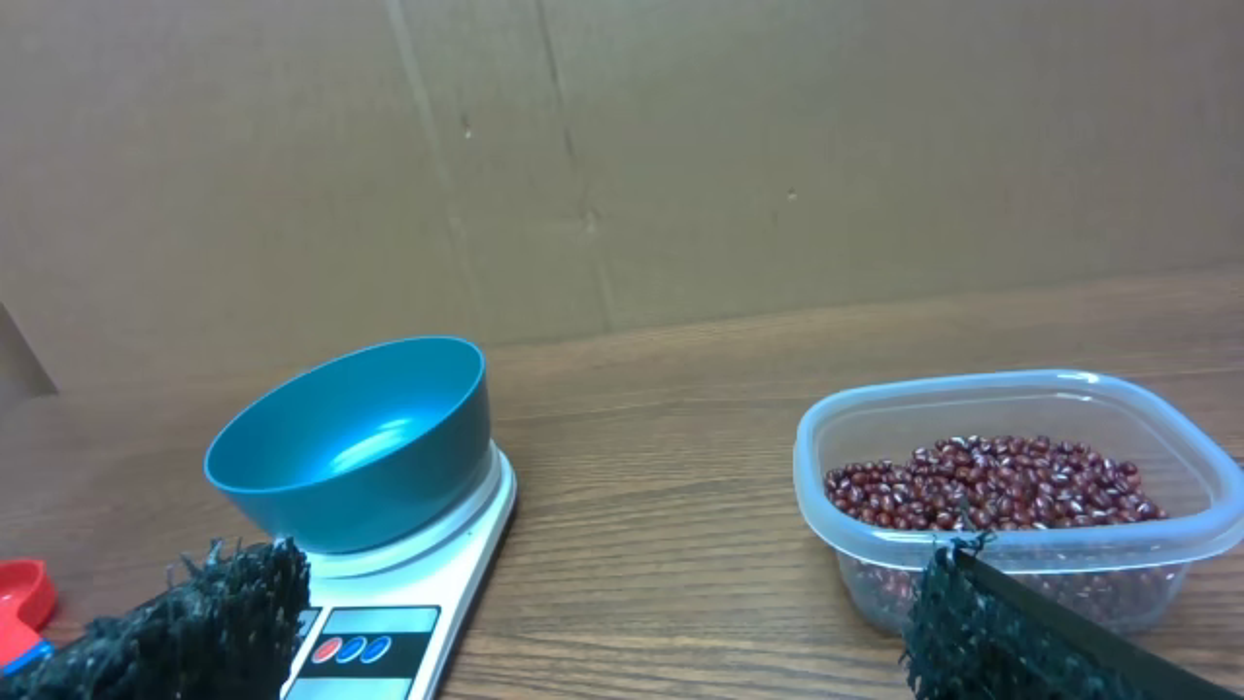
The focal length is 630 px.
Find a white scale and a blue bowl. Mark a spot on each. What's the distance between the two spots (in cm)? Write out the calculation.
White scale: pixel (395, 592), depth ~ 34.2 cm
Blue bowl: pixel (409, 391), depth ~ 45.5 cm
Difference across the image ~ 10.5 cm
Depth difference = 45.5 - 34.2 = 11.3 cm
Total distance = sqrt(difference across the image**2 + depth difference**2) = sqrt(10.5**2 + 11.3**2) = 15.4 cm
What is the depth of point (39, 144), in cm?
70.1
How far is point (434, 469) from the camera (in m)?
0.340
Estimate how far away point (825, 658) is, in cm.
27.8
